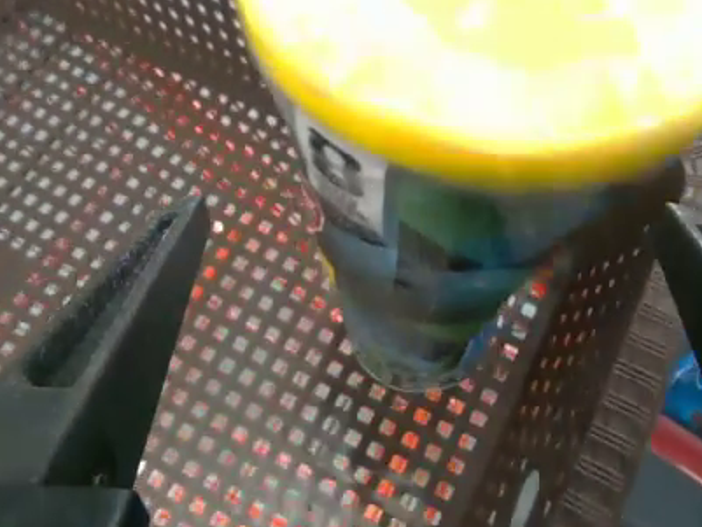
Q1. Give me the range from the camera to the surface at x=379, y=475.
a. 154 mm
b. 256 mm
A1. b

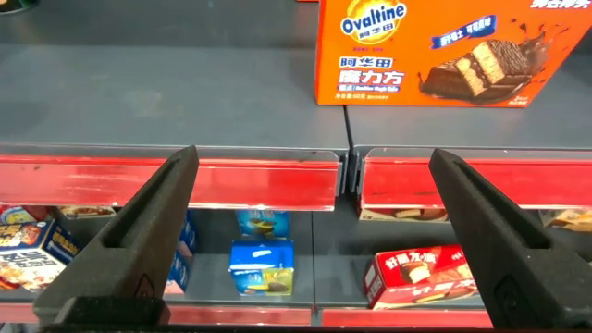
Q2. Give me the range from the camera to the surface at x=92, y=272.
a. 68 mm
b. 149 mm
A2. a

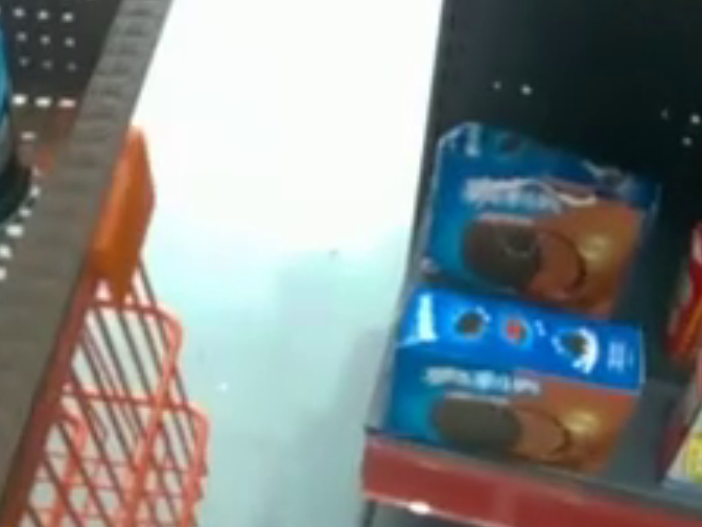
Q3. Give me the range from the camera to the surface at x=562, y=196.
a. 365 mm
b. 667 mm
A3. b

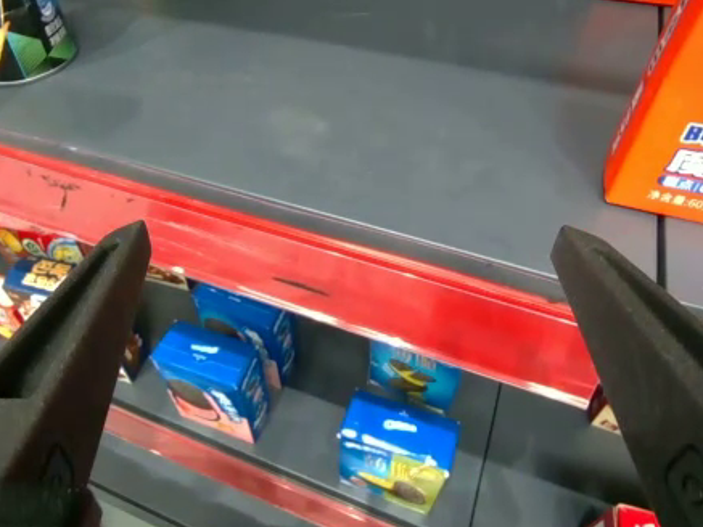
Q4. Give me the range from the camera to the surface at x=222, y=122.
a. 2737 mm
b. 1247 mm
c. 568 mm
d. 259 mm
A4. d

